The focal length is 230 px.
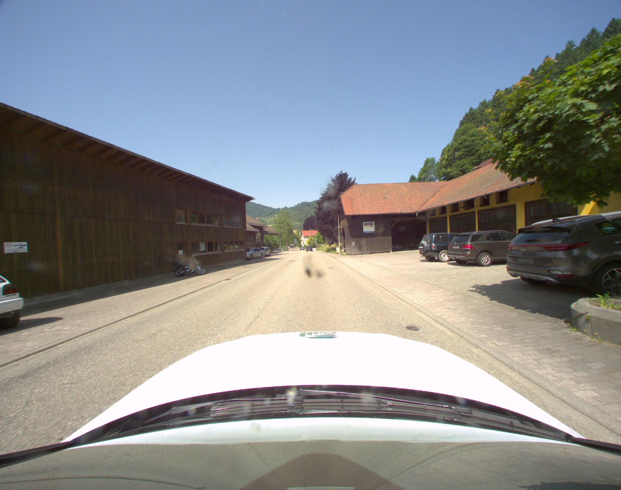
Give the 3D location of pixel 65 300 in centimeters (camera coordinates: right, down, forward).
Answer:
(-1042, 233, 971)

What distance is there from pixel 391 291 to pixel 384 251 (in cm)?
2040

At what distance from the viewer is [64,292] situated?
10.3 metres

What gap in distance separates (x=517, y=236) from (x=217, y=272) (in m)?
15.1

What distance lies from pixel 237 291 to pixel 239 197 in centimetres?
1817

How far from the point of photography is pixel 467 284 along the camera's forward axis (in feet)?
22.8

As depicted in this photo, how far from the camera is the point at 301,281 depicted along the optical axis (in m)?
9.64

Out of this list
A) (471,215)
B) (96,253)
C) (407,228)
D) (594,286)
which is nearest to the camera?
(594,286)

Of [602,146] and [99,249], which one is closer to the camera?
[602,146]

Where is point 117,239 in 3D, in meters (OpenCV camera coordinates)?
(-10.60, -0.23, 12.47)

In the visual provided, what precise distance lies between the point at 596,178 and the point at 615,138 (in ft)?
4.52

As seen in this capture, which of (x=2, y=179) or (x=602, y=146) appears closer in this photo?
(x=602, y=146)

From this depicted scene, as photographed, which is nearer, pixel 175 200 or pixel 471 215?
pixel 175 200

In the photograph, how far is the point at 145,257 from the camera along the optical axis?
46.2ft

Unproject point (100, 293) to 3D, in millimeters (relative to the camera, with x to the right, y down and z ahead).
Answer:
(-10098, 2318, 10965)

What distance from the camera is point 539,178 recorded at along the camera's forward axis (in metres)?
3.55

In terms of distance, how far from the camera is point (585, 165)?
9.56ft

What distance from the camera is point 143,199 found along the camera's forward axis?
14.0m

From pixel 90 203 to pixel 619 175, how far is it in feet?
56.3

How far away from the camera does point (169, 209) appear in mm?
15956

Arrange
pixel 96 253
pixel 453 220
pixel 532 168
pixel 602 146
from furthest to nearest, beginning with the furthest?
pixel 453 220
pixel 96 253
pixel 532 168
pixel 602 146

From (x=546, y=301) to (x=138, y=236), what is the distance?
694 inches

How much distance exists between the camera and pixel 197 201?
18.7 m
